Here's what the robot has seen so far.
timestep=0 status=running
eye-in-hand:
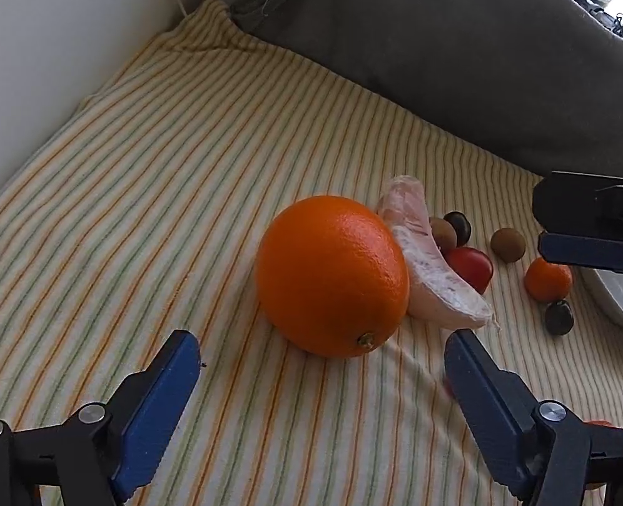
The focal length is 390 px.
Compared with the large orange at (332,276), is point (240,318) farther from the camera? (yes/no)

yes

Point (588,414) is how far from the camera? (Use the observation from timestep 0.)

approx. 186 millimetres

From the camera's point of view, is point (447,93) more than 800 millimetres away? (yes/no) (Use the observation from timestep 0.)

no

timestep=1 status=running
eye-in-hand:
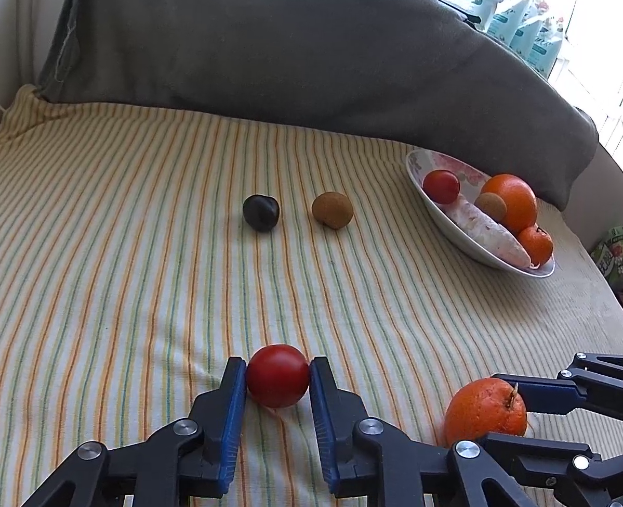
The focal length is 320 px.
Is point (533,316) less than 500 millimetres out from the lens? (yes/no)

yes

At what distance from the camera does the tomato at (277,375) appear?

approx. 109 millimetres

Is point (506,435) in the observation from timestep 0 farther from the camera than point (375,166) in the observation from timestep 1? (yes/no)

no

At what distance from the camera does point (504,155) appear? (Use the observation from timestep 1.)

approx. 390 millimetres

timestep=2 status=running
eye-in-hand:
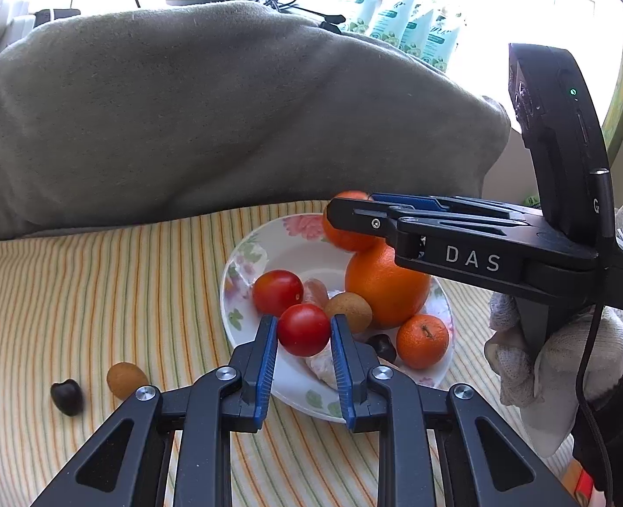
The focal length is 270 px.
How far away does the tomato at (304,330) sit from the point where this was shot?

approx. 112 millimetres

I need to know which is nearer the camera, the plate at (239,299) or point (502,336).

point (502,336)

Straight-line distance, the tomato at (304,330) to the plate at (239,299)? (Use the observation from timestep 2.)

approx. 71 millimetres

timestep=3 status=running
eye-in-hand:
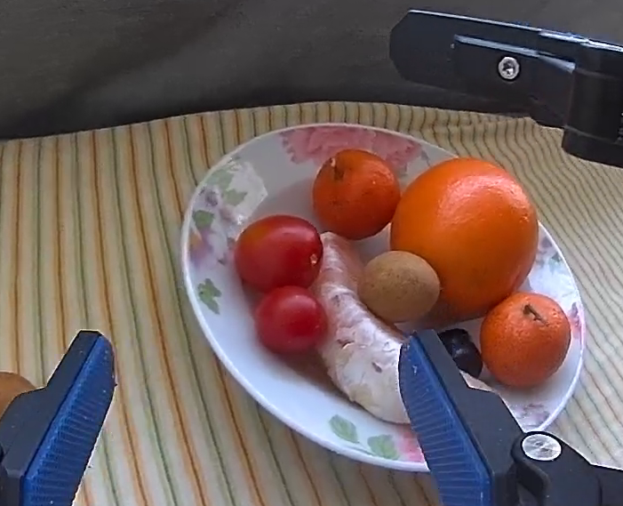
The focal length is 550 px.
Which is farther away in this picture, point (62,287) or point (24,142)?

point (24,142)

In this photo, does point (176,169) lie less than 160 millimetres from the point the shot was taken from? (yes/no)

no

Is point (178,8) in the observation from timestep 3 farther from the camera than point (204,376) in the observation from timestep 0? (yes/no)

yes

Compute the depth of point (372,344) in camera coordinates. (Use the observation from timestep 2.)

approx. 176 millimetres

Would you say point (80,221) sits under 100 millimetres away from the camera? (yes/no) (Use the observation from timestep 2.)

no

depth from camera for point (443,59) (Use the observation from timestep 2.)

approx. 374 millimetres

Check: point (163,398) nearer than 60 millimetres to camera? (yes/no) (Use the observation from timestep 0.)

no

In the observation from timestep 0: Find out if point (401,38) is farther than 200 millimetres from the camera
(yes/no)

yes

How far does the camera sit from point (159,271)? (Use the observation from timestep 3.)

approx. 222 millimetres

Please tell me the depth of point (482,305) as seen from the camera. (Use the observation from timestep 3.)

approx. 210 millimetres

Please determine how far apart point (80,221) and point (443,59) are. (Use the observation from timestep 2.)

approx. 617 millimetres

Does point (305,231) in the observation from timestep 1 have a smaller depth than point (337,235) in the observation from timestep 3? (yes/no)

yes

